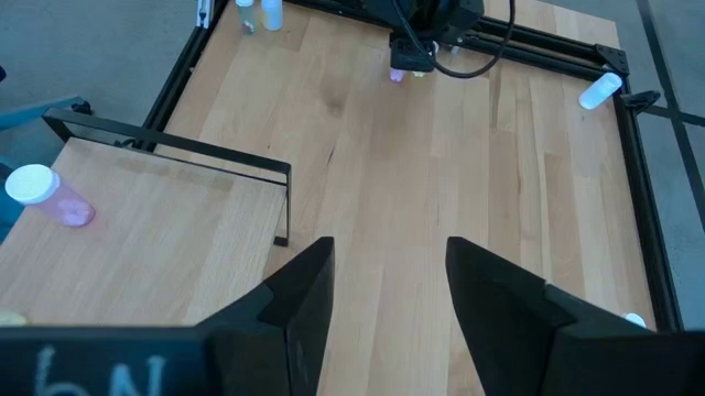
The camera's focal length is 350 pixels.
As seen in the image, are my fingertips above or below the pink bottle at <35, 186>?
below
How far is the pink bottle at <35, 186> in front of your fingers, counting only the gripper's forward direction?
around 12.0 cm
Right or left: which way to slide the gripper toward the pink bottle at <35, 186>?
left
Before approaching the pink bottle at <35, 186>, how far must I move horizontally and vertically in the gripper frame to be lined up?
21.8 cm to the left / 2.0 cm down
